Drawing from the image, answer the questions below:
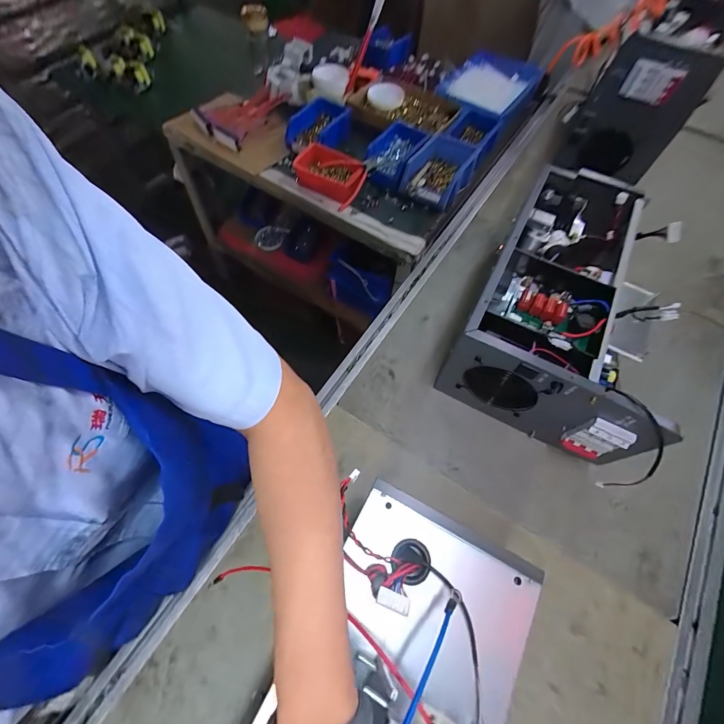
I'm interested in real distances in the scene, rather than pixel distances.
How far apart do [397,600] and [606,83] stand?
3.411 ft

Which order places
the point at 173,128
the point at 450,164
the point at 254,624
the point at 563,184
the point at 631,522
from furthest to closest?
the point at 173,128
the point at 450,164
the point at 563,184
the point at 631,522
the point at 254,624

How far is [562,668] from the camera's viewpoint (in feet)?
1.58

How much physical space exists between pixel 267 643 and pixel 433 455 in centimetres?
36.0

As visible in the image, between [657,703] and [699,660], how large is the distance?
0.10 metres

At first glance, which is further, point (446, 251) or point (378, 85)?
point (378, 85)

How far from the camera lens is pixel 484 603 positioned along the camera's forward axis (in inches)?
14.65

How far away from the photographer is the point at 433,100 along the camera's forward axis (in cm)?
92.4

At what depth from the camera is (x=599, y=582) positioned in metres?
0.53

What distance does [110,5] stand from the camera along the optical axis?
131.3 cm

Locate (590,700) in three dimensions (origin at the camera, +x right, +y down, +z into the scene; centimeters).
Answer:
(30.4, 45.0, 47.0)

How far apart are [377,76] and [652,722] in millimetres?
1405

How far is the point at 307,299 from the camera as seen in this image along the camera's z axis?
1171 millimetres

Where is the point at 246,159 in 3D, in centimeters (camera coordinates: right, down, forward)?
(-29.1, -50.8, 88.9)

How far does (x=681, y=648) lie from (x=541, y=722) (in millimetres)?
237

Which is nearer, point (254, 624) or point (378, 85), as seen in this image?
point (254, 624)

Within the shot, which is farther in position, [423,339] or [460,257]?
[460,257]

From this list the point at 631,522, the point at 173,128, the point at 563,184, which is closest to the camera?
the point at 631,522

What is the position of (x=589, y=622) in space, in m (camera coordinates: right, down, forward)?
(0.327, 0.373, 0.508)

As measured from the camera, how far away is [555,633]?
0.49 metres

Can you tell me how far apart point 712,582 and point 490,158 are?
935 mm

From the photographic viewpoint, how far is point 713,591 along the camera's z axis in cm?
55.2

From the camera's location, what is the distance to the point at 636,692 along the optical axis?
0.47 meters
